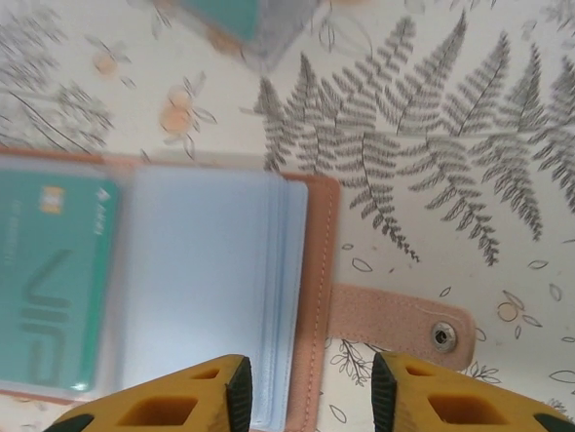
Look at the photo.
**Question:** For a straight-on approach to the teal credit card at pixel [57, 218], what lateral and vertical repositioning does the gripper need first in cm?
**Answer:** Left 10.5 cm, then up 0.8 cm.

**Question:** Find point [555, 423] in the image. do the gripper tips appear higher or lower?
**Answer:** Higher.

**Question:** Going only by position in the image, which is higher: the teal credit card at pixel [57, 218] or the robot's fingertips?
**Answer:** The teal credit card at pixel [57, 218].

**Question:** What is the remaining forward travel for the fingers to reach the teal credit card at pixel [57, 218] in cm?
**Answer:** About 7.5 cm.

